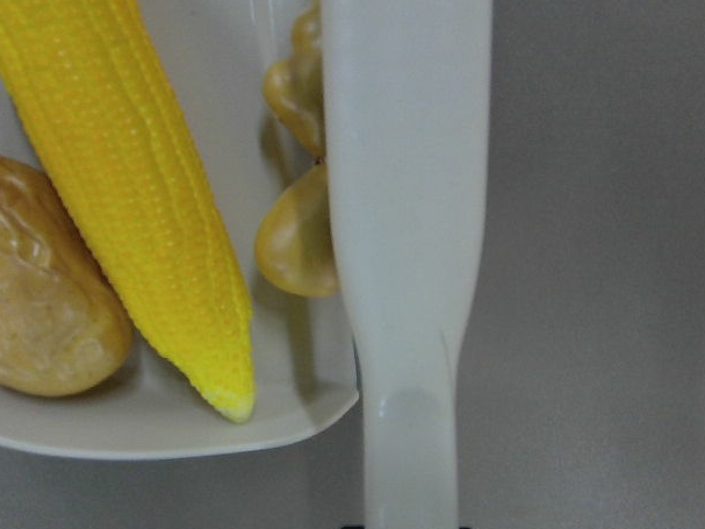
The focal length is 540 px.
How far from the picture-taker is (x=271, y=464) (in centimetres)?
23.9

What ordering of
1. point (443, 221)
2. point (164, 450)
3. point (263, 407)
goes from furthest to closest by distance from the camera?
point (263, 407), point (164, 450), point (443, 221)

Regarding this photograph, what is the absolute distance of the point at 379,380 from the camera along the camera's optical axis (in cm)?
12.3

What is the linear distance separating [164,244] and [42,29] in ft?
0.241

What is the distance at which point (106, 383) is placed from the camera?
0.213 meters

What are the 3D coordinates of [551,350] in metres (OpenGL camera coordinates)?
(0.082, -0.036, -0.221)

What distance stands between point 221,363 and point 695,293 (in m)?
0.187

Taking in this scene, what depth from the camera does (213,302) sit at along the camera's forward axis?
0.187 meters

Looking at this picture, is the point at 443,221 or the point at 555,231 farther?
the point at 555,231

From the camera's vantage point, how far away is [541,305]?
0.218 meters

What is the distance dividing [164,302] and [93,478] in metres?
0.119

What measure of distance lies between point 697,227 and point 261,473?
20.8cm

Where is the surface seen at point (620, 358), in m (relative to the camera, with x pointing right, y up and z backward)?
(0.111, -0.039, -0.219)

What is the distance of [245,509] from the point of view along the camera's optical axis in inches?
9.58

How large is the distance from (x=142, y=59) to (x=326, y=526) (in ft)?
0.667

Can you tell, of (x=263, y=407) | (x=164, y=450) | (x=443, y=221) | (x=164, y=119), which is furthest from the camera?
(x=263, y=407)

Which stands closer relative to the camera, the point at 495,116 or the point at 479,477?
the point at 495,116

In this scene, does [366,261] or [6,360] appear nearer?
[366,261]

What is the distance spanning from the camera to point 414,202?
11.7 centimetres

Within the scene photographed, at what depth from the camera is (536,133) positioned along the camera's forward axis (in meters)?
0.206

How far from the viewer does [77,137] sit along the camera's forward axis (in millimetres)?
170

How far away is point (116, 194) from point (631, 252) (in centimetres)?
19.1

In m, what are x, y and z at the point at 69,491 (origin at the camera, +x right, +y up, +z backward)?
(-0.130, -0.104, -0.248)
